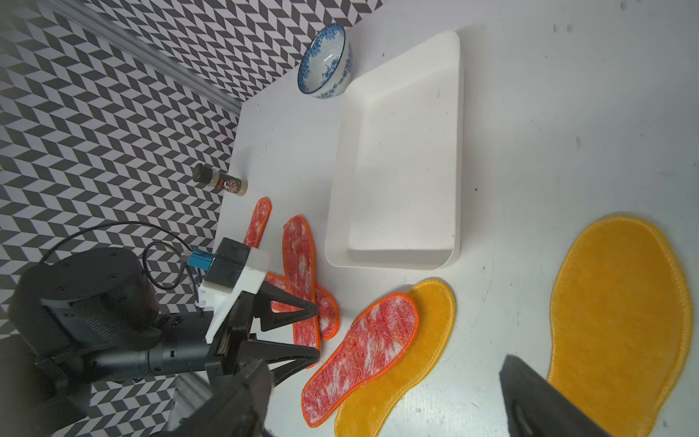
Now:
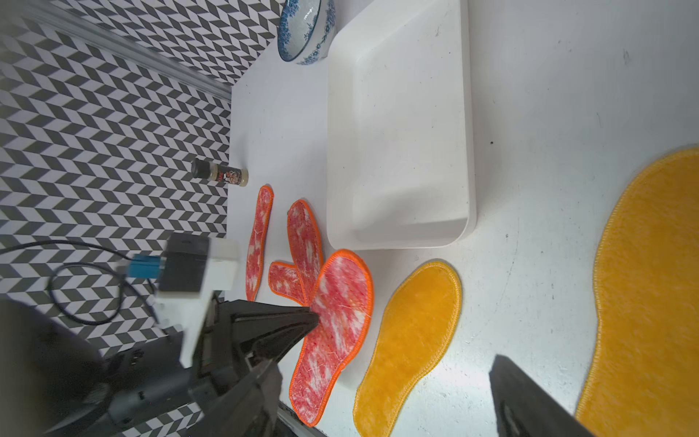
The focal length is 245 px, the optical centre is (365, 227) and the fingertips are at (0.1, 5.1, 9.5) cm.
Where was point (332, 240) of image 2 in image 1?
[328, 256]
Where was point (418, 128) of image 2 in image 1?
[415, 168]
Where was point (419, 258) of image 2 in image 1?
[407, 279]
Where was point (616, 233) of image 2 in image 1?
[567, 274]
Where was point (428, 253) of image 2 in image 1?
[415, 276]
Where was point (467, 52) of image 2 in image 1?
[461, 115]
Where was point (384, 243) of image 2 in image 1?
[376, 264]
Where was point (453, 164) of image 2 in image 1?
[443, 203]
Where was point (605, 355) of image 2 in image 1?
[557, 375]
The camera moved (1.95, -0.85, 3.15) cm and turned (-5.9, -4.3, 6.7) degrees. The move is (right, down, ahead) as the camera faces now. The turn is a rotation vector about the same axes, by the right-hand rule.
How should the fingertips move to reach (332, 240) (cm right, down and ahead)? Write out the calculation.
Same point in image 1: (328, 256)
Lens distortion: small
With the camera's turn undone = (328, 256) rotated by (5.9, 4.3, -6.7) degrees = (349, 234)
Parallax in x = 349 − 332 = 17 px
Pixels from centre = 349 − 365 = -16 px
Depth = (focal length × move right − pixels from centre × move ahead) / parallax = (245 × 1.95 − (-16) × 3.15) / 17 = (477.75 − (-50.4)) / 17 = 528.15 / 17 = 31.1 cm
Right of the camera ≈ -4.2 cm
Down from the camera ≈ 1.5 cm
From the fingertips = (right, down, depth) − fingertips = (-4.2, 1.5, 31.1) − (0.1, 5.1, 9.5) = (-4.3, -3.6, 21.6) cm
Would the fingertips close on that exact spot? no
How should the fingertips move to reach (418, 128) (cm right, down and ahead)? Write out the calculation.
Same point in image 1: (415, 168)
Lens distortion: small
With the camera's turn undone = (415, 168) rotated by (5.9, 4.3, -6.7) degrees = (427, 132)
Parallax in x = 427 − 418 = 9 px, too small to triangulate
Depth by eye ≈ 27.0 cm
Right of the camera ≈ 5.8 cm
Down from the camera ≈ -10.3 cm
From the fingertips = (right, down, depth) − fingertips = (5.8, -10.3, 27.0) − (0.1, 5.1, 9.5) = (5.7, -15.4, 17.5) cm
Would the fingertips close on that exact spot? no
